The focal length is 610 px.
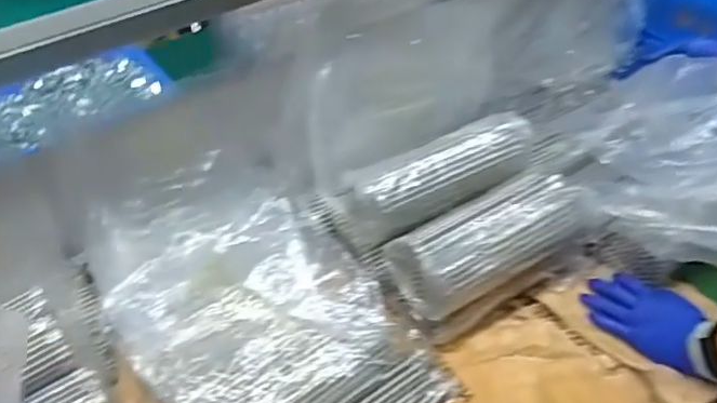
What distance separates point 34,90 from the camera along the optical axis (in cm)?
118.2

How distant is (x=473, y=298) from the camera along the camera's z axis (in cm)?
76.8

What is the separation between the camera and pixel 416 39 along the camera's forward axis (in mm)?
827

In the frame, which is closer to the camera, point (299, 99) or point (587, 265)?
point (299, 99)

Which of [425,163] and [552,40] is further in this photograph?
[552,40]

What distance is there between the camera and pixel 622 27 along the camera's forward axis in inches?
37.73

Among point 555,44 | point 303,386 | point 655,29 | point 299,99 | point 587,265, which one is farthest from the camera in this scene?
point 655,29

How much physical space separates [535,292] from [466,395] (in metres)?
0.188

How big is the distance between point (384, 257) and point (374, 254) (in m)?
0.014

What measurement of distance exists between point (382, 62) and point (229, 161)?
0.246 meters

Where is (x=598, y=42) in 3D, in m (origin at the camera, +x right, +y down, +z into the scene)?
(0.361, -0.242, 0.969)

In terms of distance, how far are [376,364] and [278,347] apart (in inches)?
4.62

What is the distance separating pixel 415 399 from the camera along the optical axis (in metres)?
0.710

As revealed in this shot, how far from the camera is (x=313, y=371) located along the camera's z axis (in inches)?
27.44

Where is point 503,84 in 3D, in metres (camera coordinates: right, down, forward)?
(0.224, -0.183, 0.984)

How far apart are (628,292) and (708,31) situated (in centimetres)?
52.7

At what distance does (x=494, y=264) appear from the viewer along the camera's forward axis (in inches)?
30.19

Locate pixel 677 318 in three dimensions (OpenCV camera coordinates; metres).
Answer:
(0.384, 0.141, 0.795)

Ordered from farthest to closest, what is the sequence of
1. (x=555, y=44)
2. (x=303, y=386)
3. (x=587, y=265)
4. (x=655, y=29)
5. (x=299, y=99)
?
(x=655, y=29) > (x=555, y=44) > (x=587, y=265) > (x=299, y=99) > (x=303, y=386)

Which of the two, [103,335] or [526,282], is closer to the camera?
[103,335]

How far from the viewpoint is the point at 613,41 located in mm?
964

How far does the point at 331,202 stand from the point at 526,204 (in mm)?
255

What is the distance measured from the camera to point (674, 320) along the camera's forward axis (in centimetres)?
79.2
